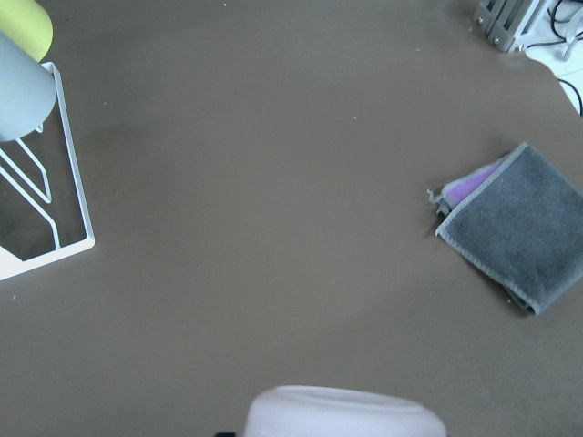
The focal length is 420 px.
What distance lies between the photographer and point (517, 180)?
1.288 ft

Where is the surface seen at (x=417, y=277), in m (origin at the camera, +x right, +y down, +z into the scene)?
(0.107, 0.052, 0.361)

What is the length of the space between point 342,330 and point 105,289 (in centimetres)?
20.2

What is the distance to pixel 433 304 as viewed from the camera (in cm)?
35.0

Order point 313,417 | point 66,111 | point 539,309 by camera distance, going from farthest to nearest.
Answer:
point 66,111 → point 539,309 → point 313,417

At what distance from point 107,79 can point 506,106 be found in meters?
0.431

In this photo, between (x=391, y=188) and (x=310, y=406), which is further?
(x=391, y=188)

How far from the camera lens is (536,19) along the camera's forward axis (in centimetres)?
44.1

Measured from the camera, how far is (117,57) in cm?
47.9

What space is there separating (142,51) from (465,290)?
426 mm

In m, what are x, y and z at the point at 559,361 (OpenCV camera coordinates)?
(0.210, 0.114, 0.329)

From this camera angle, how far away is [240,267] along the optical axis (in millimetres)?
366

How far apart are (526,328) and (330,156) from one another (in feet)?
0.748

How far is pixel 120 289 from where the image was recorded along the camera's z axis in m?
0.356

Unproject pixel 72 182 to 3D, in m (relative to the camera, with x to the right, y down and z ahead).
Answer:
(-0.211, -0.033, 0.404)

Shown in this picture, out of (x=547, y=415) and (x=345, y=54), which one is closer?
(x=547, y=415)

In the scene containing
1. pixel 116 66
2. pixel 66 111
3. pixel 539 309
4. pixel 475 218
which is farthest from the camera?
pixel 116 66

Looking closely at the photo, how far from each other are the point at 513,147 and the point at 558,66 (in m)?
0.295

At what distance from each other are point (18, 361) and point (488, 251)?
39.5cm

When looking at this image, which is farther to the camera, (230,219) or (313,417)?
(230,219)

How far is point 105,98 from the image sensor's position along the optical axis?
0.452m

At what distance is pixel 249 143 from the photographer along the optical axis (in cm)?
42.5

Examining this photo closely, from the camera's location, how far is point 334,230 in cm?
38.1
